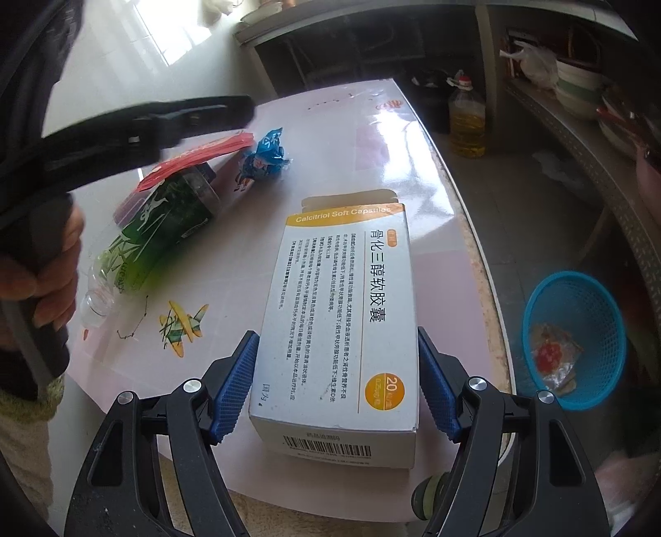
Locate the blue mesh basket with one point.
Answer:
(577, 336)

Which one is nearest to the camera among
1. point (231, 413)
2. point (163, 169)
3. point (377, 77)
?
point (231, 413)

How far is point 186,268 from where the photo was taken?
229 mm

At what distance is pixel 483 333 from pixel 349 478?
0.103 m

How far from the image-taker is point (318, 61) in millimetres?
1137

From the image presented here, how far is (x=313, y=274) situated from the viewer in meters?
0.127

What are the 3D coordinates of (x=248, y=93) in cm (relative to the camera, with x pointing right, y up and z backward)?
(-39.2, 77.3, -85.3)

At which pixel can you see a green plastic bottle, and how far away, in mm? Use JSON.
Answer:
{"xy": [165, 223], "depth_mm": 205}

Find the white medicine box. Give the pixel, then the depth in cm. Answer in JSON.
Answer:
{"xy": [343, 313], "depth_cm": 11.0}

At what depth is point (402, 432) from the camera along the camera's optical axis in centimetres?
7.5

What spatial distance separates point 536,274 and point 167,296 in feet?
2.616

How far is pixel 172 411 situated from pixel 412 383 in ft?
0.273

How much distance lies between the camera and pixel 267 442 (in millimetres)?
99

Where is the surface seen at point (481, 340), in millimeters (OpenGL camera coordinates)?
(76, -36, -115)

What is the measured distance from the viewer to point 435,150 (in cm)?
21.7

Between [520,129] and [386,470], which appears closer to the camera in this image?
[386,470]

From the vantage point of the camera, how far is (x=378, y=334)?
3.97 inches

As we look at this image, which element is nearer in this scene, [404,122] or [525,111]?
[404,122]

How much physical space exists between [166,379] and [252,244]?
0.141 metres

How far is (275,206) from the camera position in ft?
0.770
